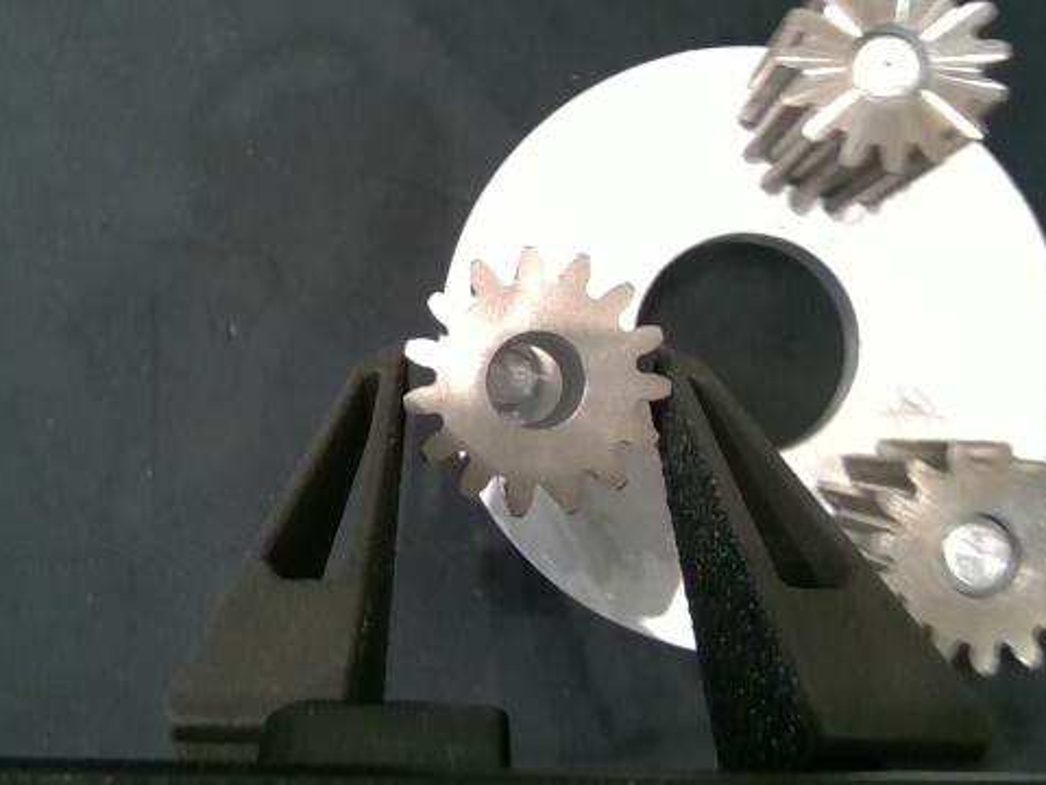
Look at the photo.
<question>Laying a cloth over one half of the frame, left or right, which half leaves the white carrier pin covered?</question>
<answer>Right.</answer>
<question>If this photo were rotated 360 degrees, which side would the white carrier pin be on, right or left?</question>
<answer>Right.</answer>
